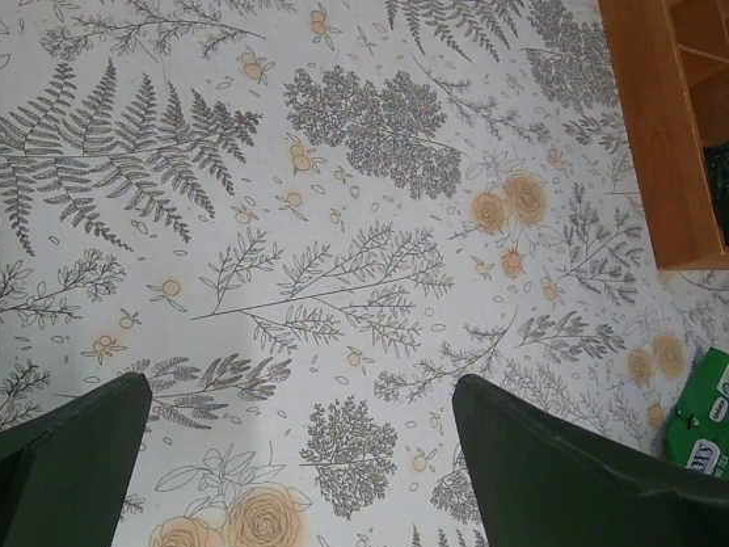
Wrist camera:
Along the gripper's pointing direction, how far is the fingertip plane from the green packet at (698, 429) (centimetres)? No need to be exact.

10 cm

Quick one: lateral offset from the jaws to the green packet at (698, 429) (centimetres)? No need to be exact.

30 cm to the right

